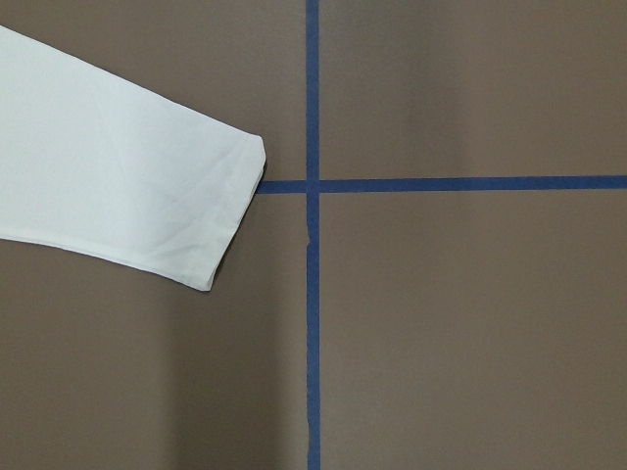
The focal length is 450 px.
How far into the scene is the cuffs located at (230, 211), counting from the camera? Use metres. Just the number. 0.353
Please report the distance between the lens and point (295, 188). Use metres. Just the number. 0.354
Tell me if point (52, 75) is beyond 0.7 m from the camera. Answer yes or no. no
How far off is point (91, 420) from whoever took this picture? Use metres. Just the number. 0.357
Checking: how far is point (429, 26) from my camera right now? Use metres. Just the number. 0.350
Camera-to-point (211, 59) range? Use metres. Just the number. 0.359
Compute the depth of point (169, 187) in camera coordinates. Use metres. Just the number. 0.358
At what distance from the camera does point (582, 229) appear? Use metres. Just the number. 0.342
